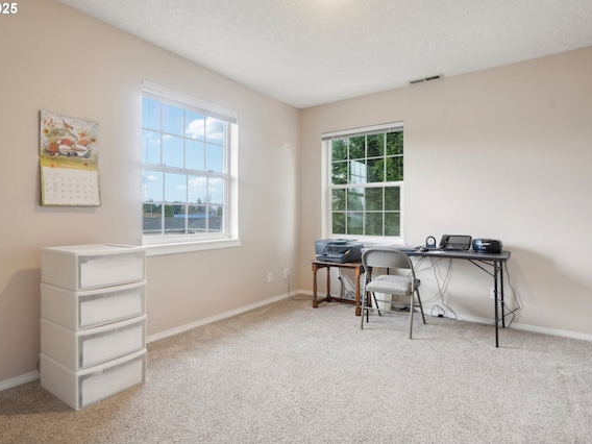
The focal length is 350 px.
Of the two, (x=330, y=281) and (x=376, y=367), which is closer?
(x=376, y=367)

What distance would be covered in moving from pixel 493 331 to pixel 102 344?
3.22 m

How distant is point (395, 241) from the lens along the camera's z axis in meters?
4.13

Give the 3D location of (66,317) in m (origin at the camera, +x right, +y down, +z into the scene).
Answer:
(-1.34, 0.56, 2.06)

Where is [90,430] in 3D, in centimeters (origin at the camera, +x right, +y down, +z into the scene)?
(-104, 105, 178)

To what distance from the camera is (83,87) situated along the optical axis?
260 cm

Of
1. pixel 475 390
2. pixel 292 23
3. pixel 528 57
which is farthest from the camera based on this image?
pixel 528 57

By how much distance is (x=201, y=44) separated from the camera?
3022mm

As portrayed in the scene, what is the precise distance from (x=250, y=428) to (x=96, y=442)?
0.73 metres

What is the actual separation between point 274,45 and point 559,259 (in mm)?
3206

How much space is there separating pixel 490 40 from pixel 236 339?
11.0 ft

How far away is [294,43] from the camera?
2981 millimetres

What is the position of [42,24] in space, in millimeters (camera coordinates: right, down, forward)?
(-1710, -1332, 2381)

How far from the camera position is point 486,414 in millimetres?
1898

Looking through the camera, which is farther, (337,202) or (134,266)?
(337,202)

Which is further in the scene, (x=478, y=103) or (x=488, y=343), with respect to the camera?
(x=478, y=103)

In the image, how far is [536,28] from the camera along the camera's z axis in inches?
107

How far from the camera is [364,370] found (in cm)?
245

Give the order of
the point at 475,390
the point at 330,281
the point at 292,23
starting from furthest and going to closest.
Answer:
the point at 330,281
the point at 292,23
the point at 475,390

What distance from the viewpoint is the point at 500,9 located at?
248 centimetres

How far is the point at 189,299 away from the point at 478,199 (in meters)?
3.07

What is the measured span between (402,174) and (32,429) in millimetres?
3852

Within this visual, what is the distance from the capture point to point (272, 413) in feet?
6.34
